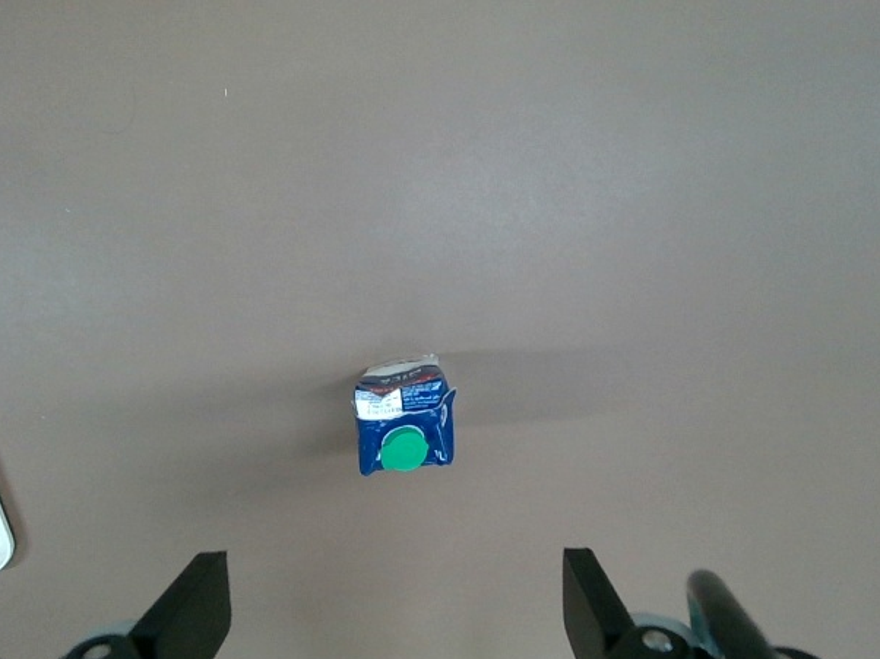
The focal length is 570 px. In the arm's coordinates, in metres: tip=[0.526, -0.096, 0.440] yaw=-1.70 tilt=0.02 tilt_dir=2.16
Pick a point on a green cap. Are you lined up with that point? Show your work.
Green cap: pixel (402, 450)
Going straight down, the gripper lands at: (419, 392)
Gap right in the image ≈ -0.013 m
Gap up in the image ≈ -0.041 m
Image right, in the arm's axes = (cos(yaw), sin(yaw)) = (cos(-1.70), sin(-1.70)) = (-0.129, -0.992)
Image up, in the arm's axes = (-sin(yaw), cos(yaw)) = (0.992, -0.129)
Move = gap right * image right + gap up * image up = -0.013 * (-0.129, -0.992) + (-0.041) * (0.992, -0.129) = (-0.039, 0.018) m
Goal = tip + move = (0.526, -0.096) + (-0.039, 0.018) = (0.487, -0.078) m
Length of the move = sqrt((-0.039)^2 + 0.018^2) = 0.043 m
Lined up (within 0.02 m)? 0.043 >= 0.02, so no
